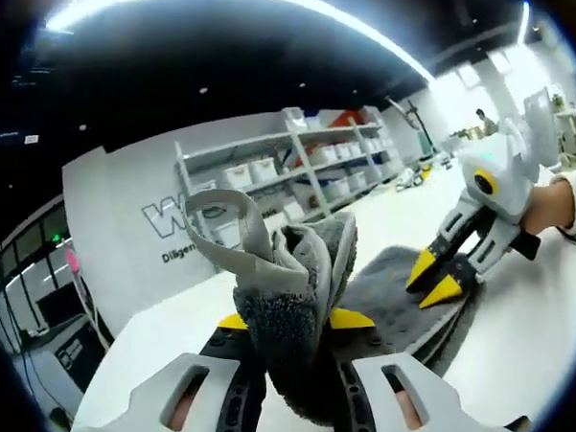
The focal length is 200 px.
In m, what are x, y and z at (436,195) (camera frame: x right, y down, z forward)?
(0.516, -0.072, 0.569)

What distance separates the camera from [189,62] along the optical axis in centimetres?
157.0

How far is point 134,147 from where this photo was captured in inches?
81.48

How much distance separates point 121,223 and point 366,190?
151.69 inches

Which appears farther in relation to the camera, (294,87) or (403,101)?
(403,101)

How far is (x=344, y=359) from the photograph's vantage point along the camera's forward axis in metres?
0.06

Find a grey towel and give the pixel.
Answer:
(288, 306)

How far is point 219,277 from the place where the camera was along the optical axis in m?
0.77

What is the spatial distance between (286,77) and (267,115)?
857 mm

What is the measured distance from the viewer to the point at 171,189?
7.551ft

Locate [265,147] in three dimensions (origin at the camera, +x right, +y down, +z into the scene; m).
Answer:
(-0.315, -0.977, 2.761)

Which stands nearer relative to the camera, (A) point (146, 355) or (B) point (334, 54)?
(A) point (146, 355)

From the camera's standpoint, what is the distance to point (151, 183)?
2.17 meters

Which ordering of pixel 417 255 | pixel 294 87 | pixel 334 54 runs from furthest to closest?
pixel 294 87
pixel 334 54
pixel 417 255

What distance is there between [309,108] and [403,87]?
296.9 centimetres

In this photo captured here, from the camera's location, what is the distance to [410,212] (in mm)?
551

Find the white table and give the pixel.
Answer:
(518, 344)

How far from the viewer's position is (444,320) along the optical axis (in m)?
0.12

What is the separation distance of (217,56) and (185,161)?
1.29 metres
